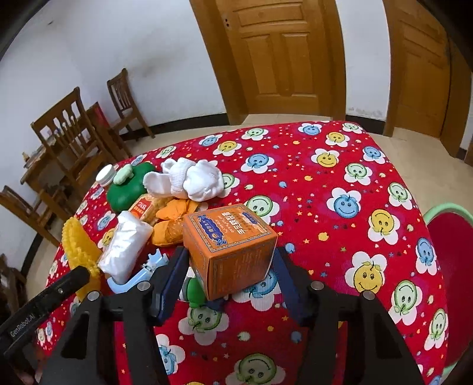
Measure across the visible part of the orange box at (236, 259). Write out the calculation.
Actual size ≈ 5.9 cm
Opposite edges: (220, 207), (246, 288)
Size in the image = √((246 - 220)² + (288 - 207)²) = 85 px
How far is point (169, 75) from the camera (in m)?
1.283
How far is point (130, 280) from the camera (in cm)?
13.7
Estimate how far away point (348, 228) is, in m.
0.135
